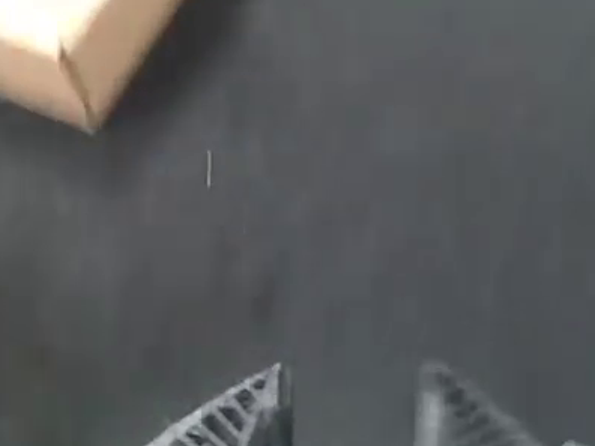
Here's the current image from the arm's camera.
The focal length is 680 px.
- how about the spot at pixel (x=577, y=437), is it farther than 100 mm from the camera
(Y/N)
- Y
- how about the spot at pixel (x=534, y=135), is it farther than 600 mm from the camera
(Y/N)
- N
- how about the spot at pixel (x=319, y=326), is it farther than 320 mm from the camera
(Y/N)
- N
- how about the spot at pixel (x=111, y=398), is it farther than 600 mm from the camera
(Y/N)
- N
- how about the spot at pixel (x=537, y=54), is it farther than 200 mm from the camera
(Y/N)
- Y
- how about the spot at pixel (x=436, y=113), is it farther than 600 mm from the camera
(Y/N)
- N
